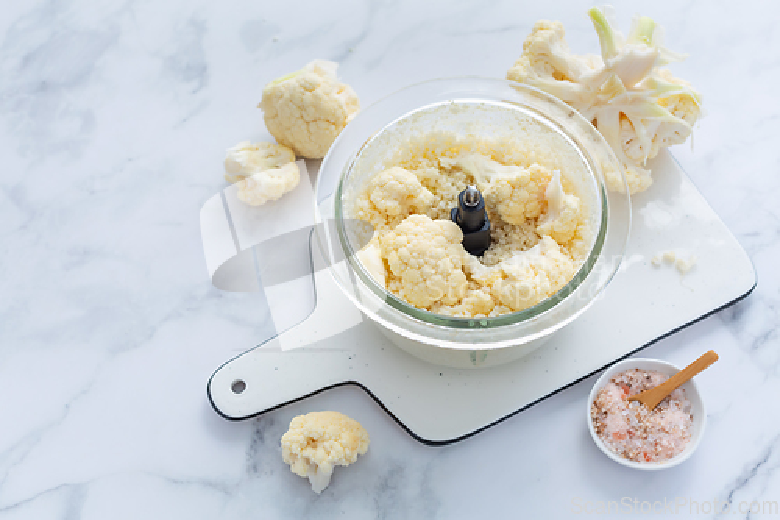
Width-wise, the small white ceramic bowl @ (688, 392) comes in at 7.7 centimeters.
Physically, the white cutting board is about 37.1 centimeters in length.
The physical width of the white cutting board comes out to 24.3 centimeters.
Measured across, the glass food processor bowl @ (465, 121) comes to 19.6 centimeters.
